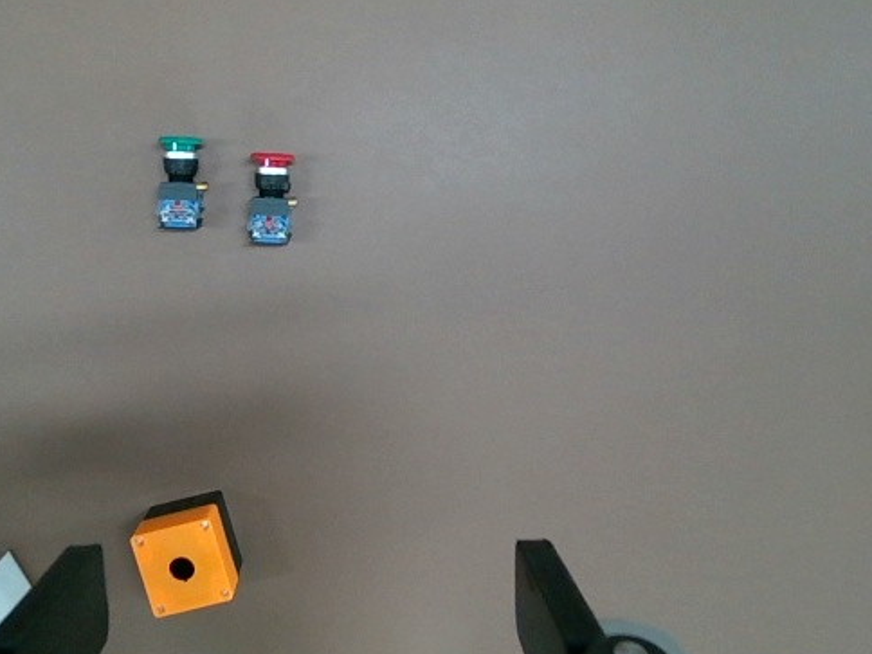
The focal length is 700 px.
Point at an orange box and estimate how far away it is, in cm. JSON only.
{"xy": [186, 554], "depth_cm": 60.4}
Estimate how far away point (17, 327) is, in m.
0.637
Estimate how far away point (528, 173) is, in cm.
62.6
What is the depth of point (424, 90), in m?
0.614
